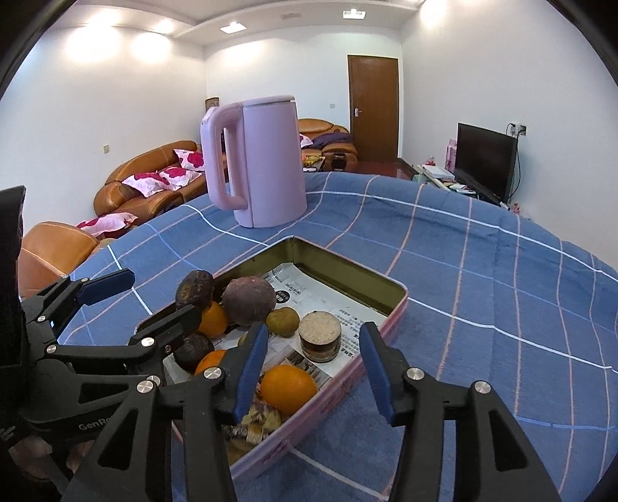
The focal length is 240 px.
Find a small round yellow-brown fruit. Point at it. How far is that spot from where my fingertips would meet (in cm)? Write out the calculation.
Where the fingertips would meet: pixel (313, 331), depth ≈ 12.9 cm
Small round yellow-brown fruit: pixel (282, 321), depth ≈ 19.8 cm
Forward = object depth − fingertip depth = 19.8 − 12.9 = 6.9 cm
Right of the fingertips ≈ -2.6 cm
Down from the fingertips ≈ 1.1 cm
Straight-line distance = √(forward² + right² + down²) = √(6.9² + (-2.6)² + 1.1²) = 7.5 cm
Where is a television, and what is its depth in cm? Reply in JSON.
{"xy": [486, 157], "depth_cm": 120.4}
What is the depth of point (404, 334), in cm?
20.3
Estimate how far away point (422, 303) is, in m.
0.230
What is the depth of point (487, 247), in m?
0.272
